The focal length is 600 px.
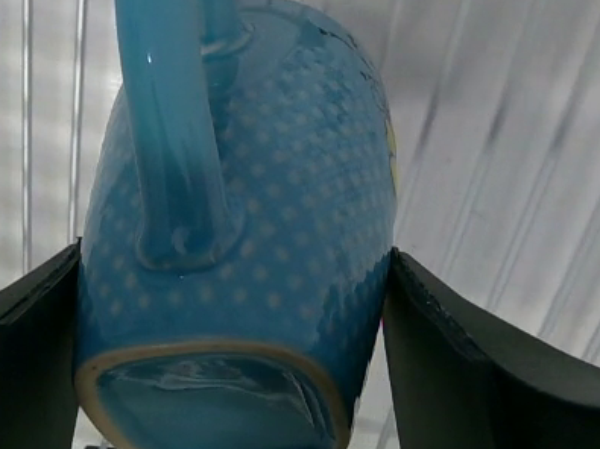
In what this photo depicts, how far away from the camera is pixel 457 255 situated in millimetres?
303

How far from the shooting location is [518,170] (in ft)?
0.915

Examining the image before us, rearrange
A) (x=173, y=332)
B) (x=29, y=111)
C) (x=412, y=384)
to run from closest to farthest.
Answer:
(x=173, y=332), (x=412, y=384), (x=29, y=111)

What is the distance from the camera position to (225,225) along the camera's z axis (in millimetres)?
103

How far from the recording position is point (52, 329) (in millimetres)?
111

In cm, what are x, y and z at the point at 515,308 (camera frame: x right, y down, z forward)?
(11.0, 4.3, 31.2)

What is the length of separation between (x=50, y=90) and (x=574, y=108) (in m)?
0.246

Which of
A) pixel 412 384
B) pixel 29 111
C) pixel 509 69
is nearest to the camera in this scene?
pixel 412 384

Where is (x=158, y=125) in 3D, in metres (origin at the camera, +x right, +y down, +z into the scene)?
(-0.024, -0.017, 0.097)

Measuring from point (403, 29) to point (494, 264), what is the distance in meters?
0.125

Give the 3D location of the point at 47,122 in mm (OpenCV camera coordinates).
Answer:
(-129, -53, 295)

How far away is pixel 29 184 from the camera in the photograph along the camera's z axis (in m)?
0.312

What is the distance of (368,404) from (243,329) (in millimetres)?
271

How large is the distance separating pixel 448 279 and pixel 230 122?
0.216 metres

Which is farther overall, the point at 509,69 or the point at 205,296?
the point at 509,69

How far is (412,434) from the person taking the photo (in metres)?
0.123

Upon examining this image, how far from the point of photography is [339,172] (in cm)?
12.2

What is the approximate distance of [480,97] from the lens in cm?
26.6

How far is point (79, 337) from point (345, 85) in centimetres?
8.0

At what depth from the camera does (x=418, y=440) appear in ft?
0.390

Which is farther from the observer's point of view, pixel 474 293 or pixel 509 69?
pixel 474 293

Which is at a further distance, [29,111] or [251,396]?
[29,111]

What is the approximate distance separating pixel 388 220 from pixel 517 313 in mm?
206
